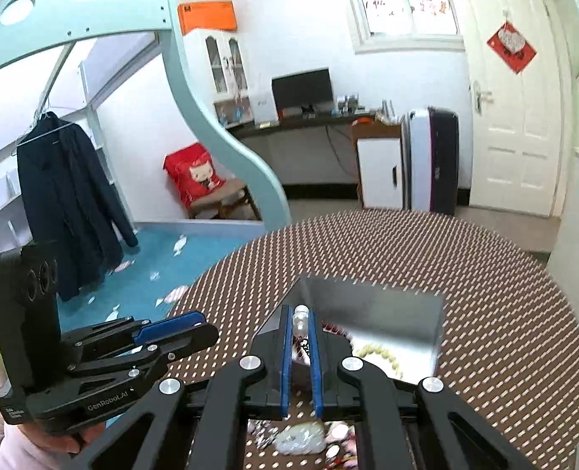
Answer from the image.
Seen from the camera, of the point at (x=481, y=79) and the point at (x=285, y=369) the further one is the point at (x=481, y=79).
Measured from the camera, the closer of the point at (x=123, y=90) and the point at (x=211, y=213) is the point at (x=123, y=90).
The nearer to the camera, of the point at (x=347, y=408) and the point at (x=207, y=74), is the point at (x=347, y=408).
The point at (x=190, y=138) sits 1.87 meters from the camera.
